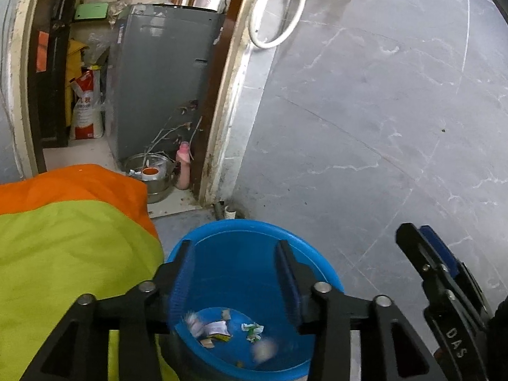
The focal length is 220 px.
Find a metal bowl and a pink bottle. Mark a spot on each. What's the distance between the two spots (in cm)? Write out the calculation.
Metal bowl: pixel (158, 192), depth ≈ 91.6 cm
Pink bottle: pixel (183, 165), depth ≈ 98.2 cm
Difference across the image ≈ 16.5 cm
Depth difference = 98.2 - 91.6 = 6.6 cm
Distance = √(difference across the image² + depth difference²) = √(16.5² + 6.6²) = 17.8 cm
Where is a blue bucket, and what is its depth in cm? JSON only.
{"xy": [253, 226], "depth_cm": 37.1}
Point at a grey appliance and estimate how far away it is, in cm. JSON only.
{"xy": [162, 77], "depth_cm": 86.5}
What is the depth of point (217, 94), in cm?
73.5
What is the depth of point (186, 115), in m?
1.007
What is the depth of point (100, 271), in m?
0.134
